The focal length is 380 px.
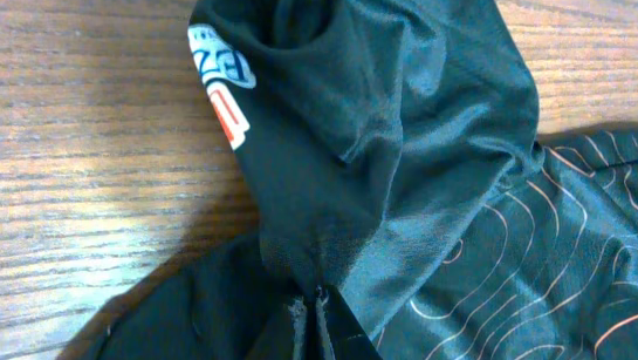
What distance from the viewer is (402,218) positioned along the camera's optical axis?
15.7cm

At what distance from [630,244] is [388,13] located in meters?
0.19

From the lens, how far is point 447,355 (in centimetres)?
18.6

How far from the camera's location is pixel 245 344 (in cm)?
14.7

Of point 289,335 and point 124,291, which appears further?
point 124,291

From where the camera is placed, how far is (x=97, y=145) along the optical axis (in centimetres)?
13.8

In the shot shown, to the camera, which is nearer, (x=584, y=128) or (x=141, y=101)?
(x=141, y=101)

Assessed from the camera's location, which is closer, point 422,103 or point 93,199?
point 93,199

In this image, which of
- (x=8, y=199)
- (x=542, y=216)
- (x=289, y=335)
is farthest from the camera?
(x=542, y=216)

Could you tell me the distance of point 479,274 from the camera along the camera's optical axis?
0.19 m

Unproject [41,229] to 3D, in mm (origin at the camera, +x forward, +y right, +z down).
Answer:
(136, -101, 18)

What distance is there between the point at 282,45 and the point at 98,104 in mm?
71

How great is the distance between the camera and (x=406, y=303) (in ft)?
0.57

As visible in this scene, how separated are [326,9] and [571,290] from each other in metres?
0.20

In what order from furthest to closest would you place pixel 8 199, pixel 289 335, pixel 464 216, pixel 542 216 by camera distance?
pixel 542 216, pixel 464 216, pixel 8 199, pixel 289 335

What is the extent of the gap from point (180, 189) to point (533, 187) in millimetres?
168

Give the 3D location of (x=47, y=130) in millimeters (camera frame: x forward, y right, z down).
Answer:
(133, -97, -18)

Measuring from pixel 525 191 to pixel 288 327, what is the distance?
165 millimetres

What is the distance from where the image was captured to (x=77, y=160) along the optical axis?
0.14 meters

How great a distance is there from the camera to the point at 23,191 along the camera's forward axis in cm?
13.3

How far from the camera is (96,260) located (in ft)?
0.47

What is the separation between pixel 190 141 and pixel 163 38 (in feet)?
0.13

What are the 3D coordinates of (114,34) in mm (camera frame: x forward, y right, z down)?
(135, -75, -53)
